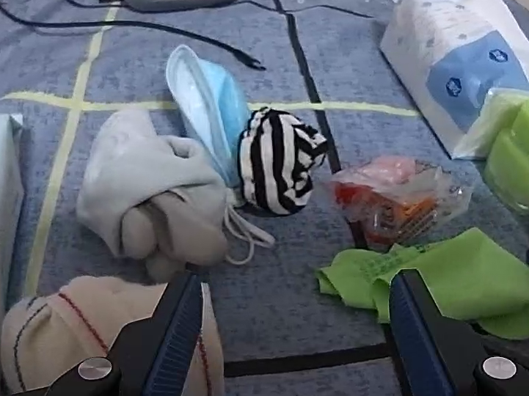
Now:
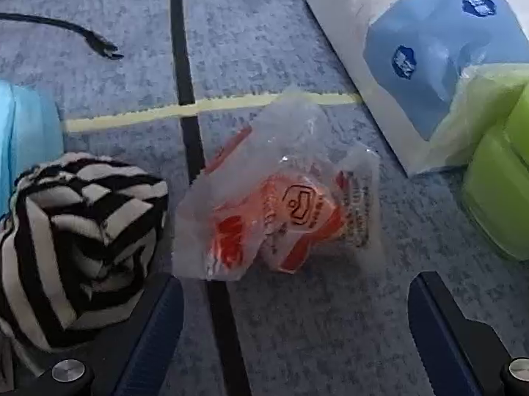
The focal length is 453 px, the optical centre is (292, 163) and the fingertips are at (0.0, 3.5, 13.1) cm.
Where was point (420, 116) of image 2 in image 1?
[462, 119]
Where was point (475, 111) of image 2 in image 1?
[494, 117]
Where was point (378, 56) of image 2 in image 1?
[436, 83]
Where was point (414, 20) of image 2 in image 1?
[461, 62]
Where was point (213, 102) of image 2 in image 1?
[332, 103]
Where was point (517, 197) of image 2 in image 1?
[520, 167]
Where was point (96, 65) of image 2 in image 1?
[248, 72]
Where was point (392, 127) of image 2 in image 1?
[443, 128]
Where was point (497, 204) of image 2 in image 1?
[507, 175]
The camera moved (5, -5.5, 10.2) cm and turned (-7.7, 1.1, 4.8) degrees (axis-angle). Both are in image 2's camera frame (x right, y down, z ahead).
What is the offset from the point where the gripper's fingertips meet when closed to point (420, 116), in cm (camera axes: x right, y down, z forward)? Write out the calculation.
In image 1: (462, 119)
Lens distortion: small
With the camera's turn undone = (462, 119) rotated by (7.7, -1.1, -4.8) degrees = (449, 43)
Parallax in y = 43 − 116 = -73 px
Pixels from centre = 43 − 163 = -120 px
Depth = (focal length × move down − pixels from centre × move ahead) / parallax = (453 × (-5.5) − (-120) × 10.2) / (-73) = (-2491.5 − (-1224)) / (-73) = -1267.5 / (-73) = 17.4 cm
Right of the camera ≈ 5.1 cm
Down from the camera ≈ -1.9 cm
Offset = (right, down, depth) − fingertips = (5.1, -1.9, 17.4) − (0.0, 3.5, 13.1) = (5.1, -5.4, 4.3) cm
Is that point where the fingertips would close? no
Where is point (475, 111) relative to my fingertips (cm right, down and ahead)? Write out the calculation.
In image 1: (494, 117)
Lens distortion: large, but it has little effect on this depth
With the camera's turn undone = (494, 117) rotated by (7.7, -1.1, -4.8) degrees = (481, 38)
Parallax in y = 38 − 111 = -73 px
Pixels from centre = 38 − 163 = -125 px
Depth = (focal length × move down − pixels from centre × move ahead) / parallax = (453 × (-5.5) − (-125) × 10.2) / (-73) = (-2491.5 − (-1275)) / (-73) = -1216.5 / (-73) = 16.7 cm
Right of the camera ≈ 7.2 cm
Down from the camera ≈ -2.0 cm
Offset = (right, down, depth) − fingertips = (7.2, -2.0, 16.7) − (0.0, 3.5, 13.1) = (7.2, -5.5, 3.6) cm
Is that point where the fingertips would close? no
